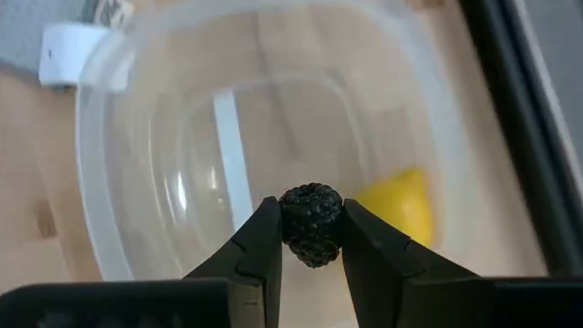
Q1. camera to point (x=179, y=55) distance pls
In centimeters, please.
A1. approximately 18.6 cm

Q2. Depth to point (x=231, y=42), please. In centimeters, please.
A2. approximately 18.9 cm

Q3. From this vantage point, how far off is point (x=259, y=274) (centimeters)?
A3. approximately 6.2 cm

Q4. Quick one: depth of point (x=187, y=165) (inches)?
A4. approximately 7.2 in

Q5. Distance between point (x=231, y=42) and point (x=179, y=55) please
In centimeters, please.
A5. approximately 3.2 cm

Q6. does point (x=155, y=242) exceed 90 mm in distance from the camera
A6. yes

